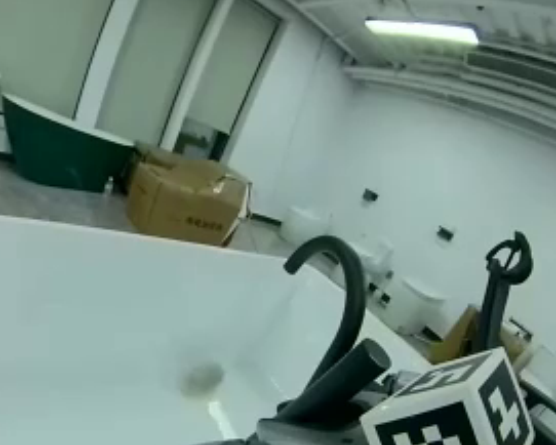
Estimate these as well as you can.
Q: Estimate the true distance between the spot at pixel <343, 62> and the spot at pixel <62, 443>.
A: 509 cm.
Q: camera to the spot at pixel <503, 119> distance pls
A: 312 cm.
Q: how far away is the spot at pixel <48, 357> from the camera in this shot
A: 67 cm.
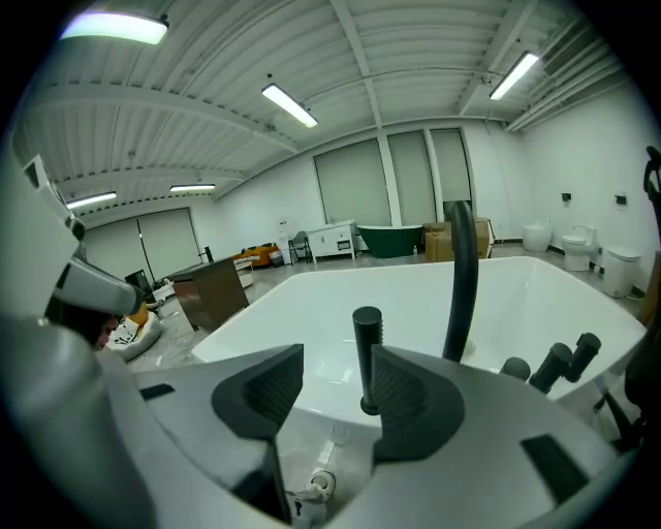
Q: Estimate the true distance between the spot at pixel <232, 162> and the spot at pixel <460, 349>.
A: 470 cm.
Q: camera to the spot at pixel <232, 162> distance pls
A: 301 cm.
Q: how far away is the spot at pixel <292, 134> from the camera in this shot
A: 268 cm.
